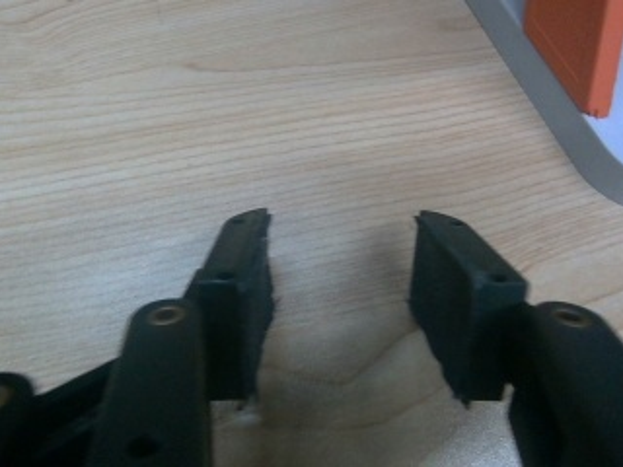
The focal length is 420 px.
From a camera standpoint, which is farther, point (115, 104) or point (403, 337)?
point (115, 104)

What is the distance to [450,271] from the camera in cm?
7.8

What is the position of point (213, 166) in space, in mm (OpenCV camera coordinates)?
(-29, -20, 125)

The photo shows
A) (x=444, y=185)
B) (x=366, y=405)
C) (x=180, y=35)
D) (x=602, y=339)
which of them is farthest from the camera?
(x=180, y=35)

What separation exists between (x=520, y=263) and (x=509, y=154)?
3.6 cm

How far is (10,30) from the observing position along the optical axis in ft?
0.483

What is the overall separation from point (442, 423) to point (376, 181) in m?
0.066

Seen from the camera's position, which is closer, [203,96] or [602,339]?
[602,339]

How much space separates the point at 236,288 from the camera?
7.2 cm

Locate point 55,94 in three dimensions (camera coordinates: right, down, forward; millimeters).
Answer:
(-84, -45, 136)

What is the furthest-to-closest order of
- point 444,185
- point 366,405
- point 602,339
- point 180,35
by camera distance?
point 180,35 → point 444,185 → point 366,405 → point 602,339

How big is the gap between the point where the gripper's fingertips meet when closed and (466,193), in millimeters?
43

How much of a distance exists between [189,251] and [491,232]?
0.273 feet

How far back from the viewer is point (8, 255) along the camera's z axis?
0.112 metres

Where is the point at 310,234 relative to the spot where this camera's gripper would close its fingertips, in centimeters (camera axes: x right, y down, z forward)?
(-0.8, -0.7, 0.3)

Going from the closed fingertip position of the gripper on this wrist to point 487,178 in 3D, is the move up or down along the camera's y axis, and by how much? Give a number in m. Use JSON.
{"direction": "up", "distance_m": 0.024}

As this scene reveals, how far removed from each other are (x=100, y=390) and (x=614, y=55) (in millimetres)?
142

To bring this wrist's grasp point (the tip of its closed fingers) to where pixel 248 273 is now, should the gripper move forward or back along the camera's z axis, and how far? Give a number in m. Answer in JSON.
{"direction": "back", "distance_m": 0.038}

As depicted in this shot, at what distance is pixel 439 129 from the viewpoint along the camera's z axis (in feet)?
0.436

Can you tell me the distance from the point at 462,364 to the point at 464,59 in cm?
11.2

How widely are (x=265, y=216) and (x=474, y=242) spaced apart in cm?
4.7

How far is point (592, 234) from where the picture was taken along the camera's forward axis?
0.119 m

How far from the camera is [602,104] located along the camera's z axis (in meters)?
0.119

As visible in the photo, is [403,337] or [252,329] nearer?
[252,329]

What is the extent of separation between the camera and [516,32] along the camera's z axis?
0.453ft

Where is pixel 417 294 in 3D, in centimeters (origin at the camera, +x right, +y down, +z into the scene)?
(2.6, 1.5, 10.4)

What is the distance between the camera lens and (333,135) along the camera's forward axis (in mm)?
131
